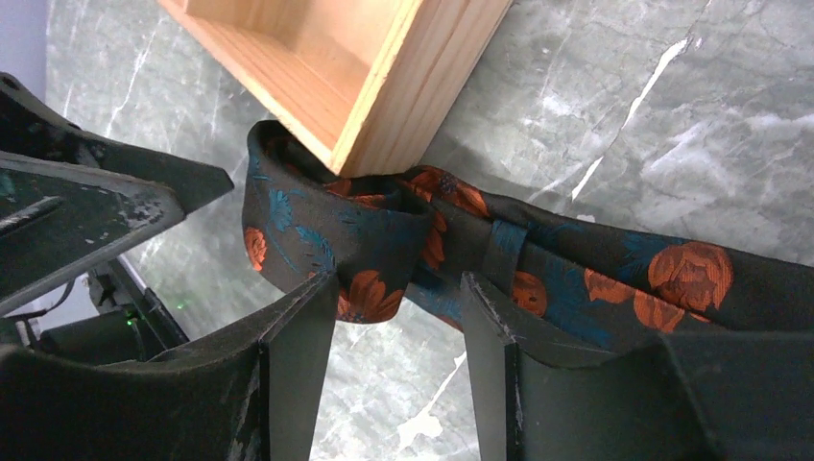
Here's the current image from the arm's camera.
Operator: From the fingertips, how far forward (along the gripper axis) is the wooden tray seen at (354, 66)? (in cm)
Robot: 9.8 cm
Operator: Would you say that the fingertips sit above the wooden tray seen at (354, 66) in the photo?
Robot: no
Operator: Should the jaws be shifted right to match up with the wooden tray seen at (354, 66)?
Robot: no
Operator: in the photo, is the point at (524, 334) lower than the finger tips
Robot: yes
